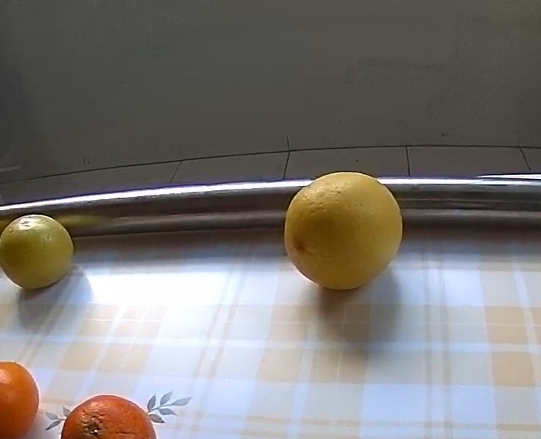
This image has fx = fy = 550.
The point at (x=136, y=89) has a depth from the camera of 1.390 m.
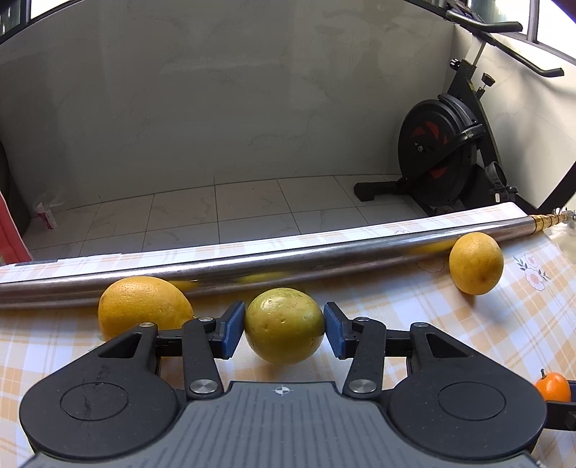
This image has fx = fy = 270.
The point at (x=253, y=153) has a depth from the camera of 1.170 m.
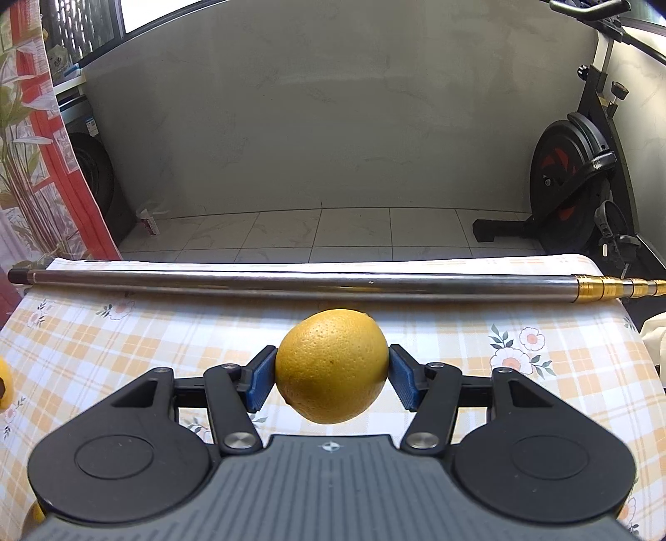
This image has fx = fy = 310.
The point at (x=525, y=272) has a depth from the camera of 0.288 m.
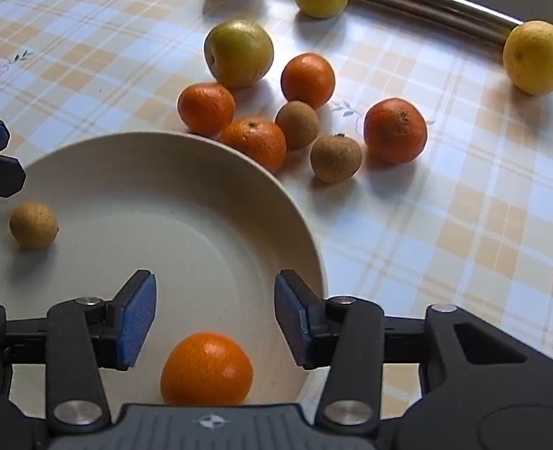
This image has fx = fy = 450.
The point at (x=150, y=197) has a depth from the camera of 0.252 m.
